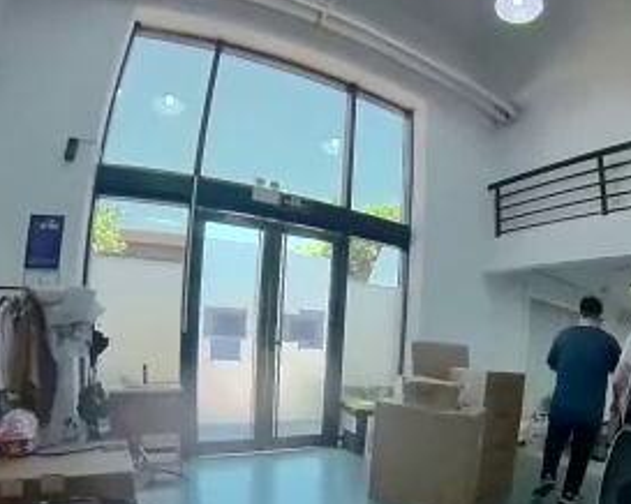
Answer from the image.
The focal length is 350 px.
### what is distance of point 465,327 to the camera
4.10m

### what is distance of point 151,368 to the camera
2.82m

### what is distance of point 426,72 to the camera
4.29m

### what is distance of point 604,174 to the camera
3.37m

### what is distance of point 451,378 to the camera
2.63m

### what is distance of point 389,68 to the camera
4.40m

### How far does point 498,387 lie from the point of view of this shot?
2.35m

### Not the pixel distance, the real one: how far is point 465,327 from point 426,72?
3.18m

